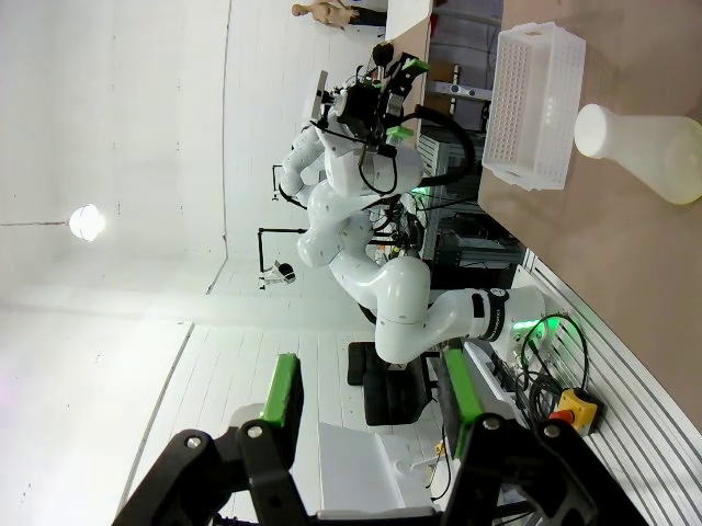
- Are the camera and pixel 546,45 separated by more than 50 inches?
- nope
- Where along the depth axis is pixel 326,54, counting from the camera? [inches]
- about 140.1 inches
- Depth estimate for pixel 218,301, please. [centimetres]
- about 366.0 centimetres
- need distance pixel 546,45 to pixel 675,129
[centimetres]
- about 44.2 centimetres
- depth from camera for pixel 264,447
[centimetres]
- about 9.5 centimetres
